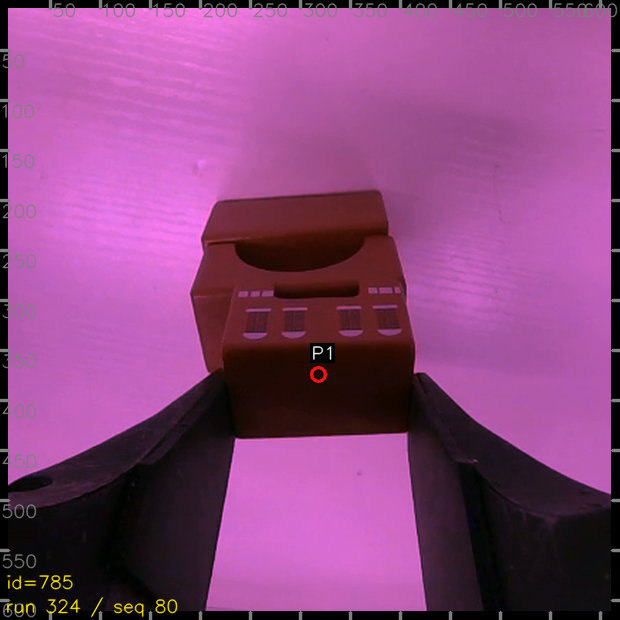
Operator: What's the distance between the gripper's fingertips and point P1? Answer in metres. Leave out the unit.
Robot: 0.017
